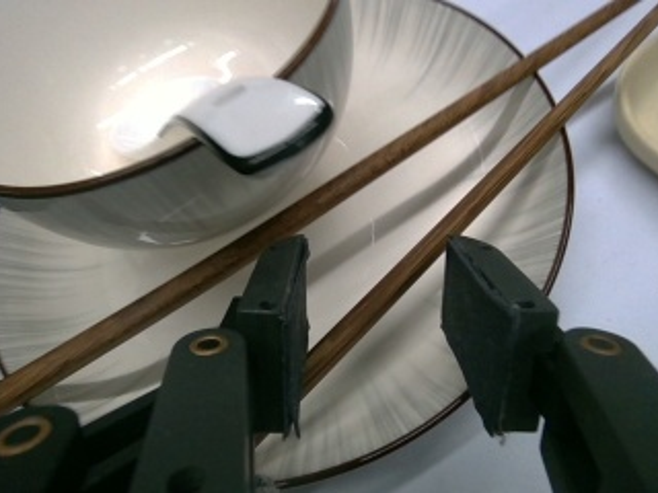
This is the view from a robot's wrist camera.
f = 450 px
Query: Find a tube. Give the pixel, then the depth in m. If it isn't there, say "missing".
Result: missing
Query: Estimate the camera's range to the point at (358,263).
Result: 0.143 metres
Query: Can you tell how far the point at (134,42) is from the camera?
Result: 0.156 metres
